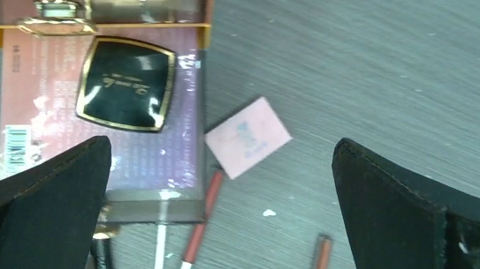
Question: In comparison with the pink square at [250, 135], is the black gold-rimmed compact at [127, 77] positioned left or right in the photo?
Answer: left

Question: Measured from the black gold-rimmed compact at [127, 77], is the pink square at [250, 135] up or down in the camera frame?
Answer: down

